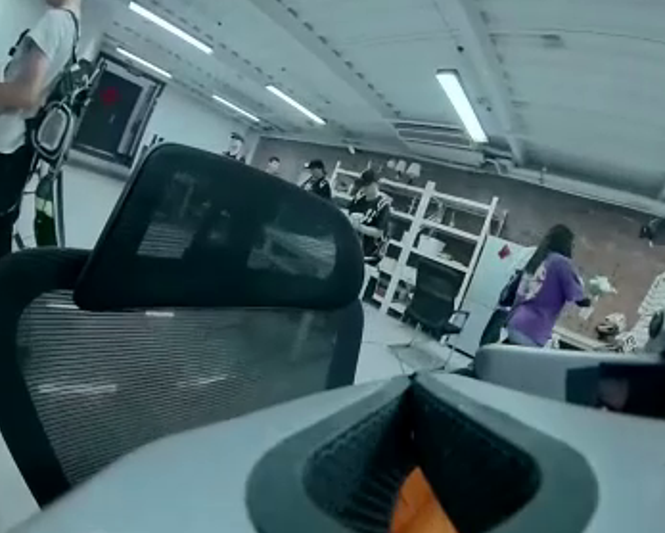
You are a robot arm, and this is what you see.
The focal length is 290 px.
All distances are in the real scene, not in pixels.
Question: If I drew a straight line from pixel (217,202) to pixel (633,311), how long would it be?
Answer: About 427.7 cm.

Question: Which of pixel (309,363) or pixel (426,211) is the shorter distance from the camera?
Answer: Pixel (309,363).

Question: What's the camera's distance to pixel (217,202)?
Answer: About 32.4 cm.

